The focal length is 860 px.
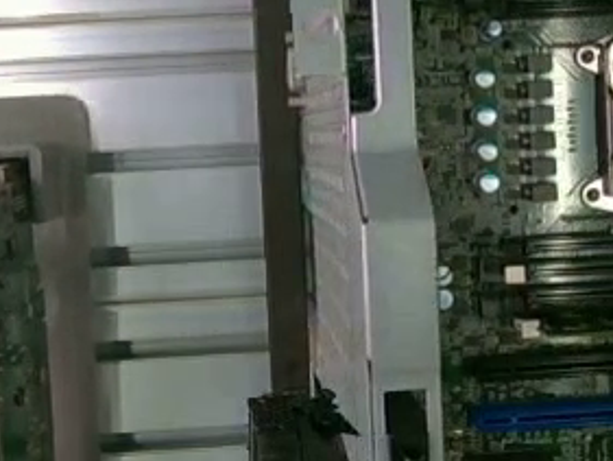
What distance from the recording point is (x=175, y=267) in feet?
1.20

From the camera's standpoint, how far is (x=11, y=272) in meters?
0.29

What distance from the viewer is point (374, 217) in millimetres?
198

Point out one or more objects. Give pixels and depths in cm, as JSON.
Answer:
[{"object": "gpu", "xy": [14, 331], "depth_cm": 29.6}]

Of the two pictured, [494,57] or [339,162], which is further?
[494,57]

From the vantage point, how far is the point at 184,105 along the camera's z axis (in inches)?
14.06

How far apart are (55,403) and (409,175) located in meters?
0.22

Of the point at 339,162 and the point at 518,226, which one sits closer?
the point at 339,162

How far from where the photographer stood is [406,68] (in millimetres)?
210

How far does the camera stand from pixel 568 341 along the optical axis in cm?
36.0

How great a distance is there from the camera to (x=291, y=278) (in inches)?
13.81

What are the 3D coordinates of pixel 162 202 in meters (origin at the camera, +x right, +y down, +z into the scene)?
(-0.061, -0.012, 0.361)

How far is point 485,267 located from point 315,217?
8.3 cm

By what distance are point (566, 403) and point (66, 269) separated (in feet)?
0.70

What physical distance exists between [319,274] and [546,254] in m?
0.11

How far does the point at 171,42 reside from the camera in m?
0.35

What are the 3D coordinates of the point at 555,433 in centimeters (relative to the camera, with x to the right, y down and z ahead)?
(10.1, 8.3, 36.5)

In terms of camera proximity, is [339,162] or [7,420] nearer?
[339,162]
